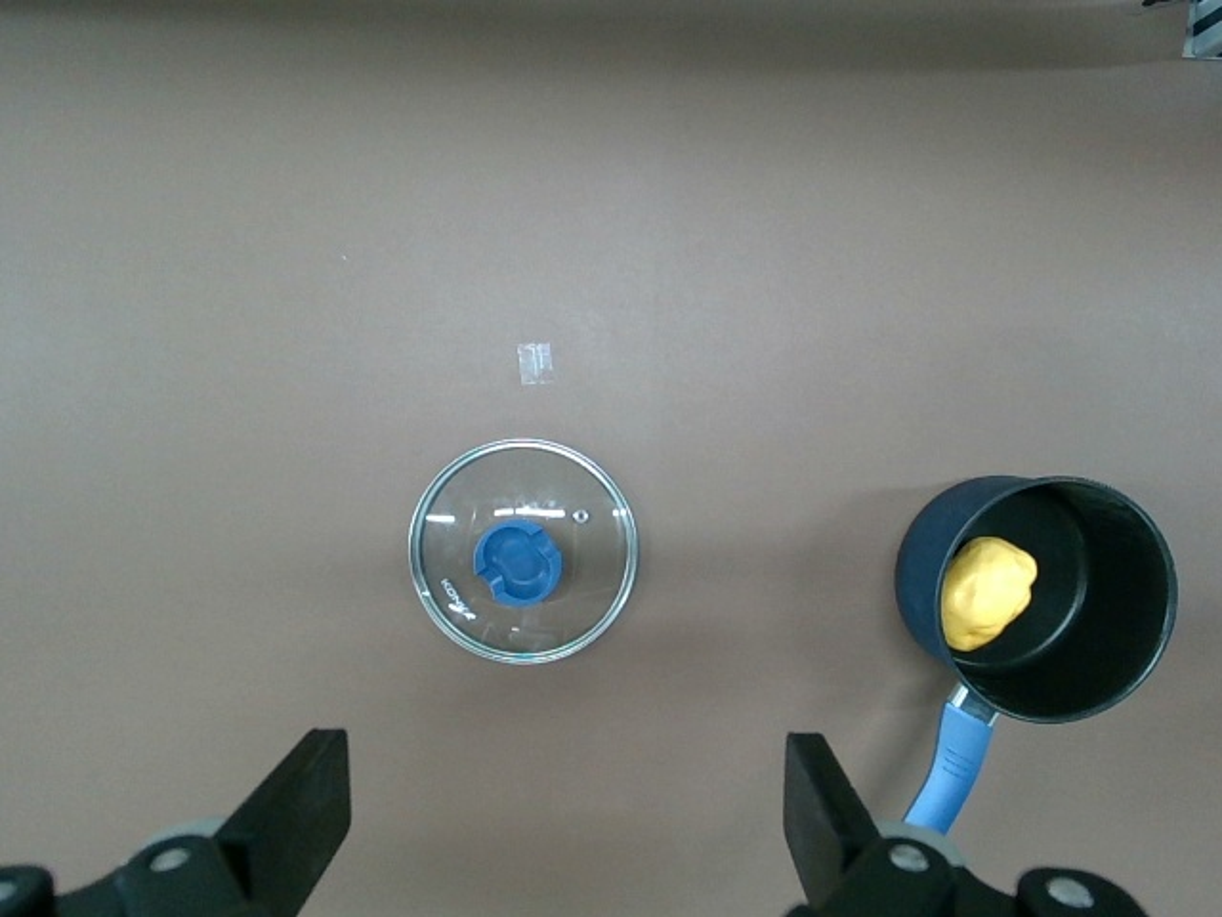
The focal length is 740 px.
Q1. As seen in the frame, should the blue handle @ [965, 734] be carried up or down to reach the blue knob?
Options: down | up
A1. up

Q2. Would the blue knob be narrow enough for fingers opened to 3 inches?
Options: No | Yes
A2. Yes

Q3. For the blue knob to end up at the blue handle, does it shift right or left?
Options: left | right
A3. right

